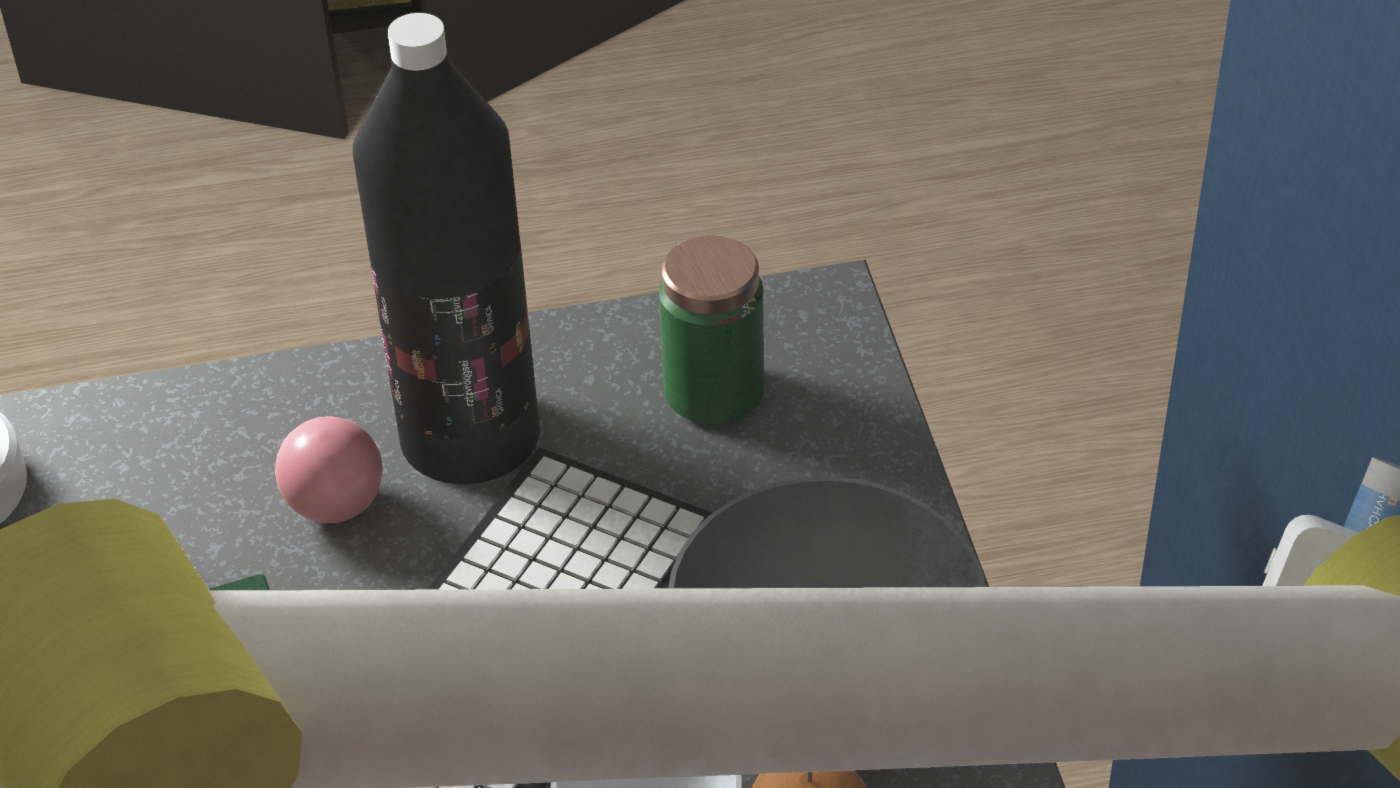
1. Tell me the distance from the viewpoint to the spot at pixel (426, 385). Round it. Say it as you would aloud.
one hundred forty-four centimetres
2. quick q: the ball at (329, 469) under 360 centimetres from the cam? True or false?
true
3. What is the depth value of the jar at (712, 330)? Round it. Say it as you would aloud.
one hundred forty-six centimetres
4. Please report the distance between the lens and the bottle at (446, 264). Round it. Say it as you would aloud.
one hundred thirty-seven centimetres
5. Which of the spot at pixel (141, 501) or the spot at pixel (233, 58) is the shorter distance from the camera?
the spot at pixel (141, 501)
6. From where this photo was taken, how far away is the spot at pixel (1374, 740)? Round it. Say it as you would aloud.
ninety-nine centimetres
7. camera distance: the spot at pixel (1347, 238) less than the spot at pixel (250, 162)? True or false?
true
